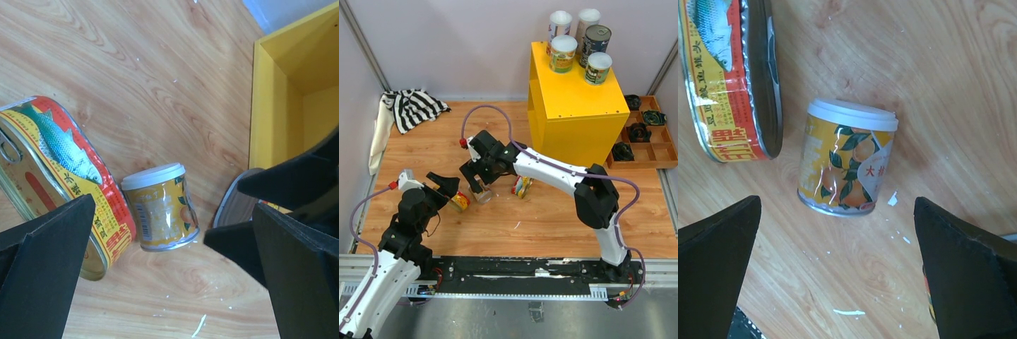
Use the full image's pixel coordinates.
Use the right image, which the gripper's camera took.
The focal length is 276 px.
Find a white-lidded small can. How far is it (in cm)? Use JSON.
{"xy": [844, 159], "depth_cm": 18.2}
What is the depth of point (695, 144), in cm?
27.4
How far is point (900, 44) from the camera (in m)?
0.217
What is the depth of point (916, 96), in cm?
22.5
